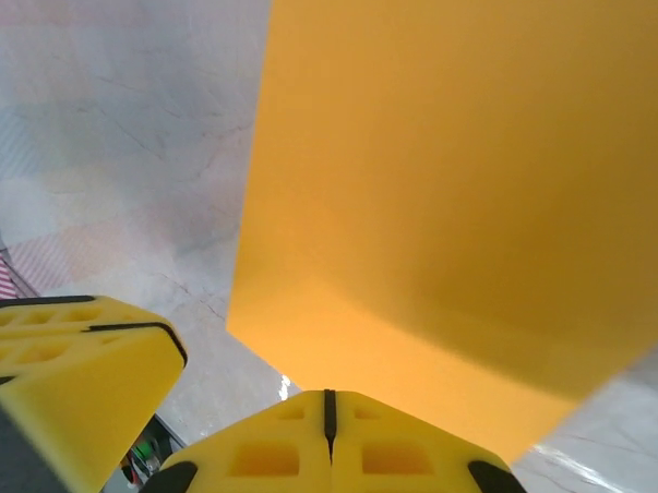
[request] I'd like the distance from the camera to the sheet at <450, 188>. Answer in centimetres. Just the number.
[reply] 10.0
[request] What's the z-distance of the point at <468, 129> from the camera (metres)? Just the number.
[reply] 0.093
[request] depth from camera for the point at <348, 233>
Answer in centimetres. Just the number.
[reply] 12.6
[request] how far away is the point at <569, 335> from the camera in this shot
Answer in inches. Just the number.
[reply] 3.7
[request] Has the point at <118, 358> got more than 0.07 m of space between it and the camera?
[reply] Yes.
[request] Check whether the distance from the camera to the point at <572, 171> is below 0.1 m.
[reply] Yes.
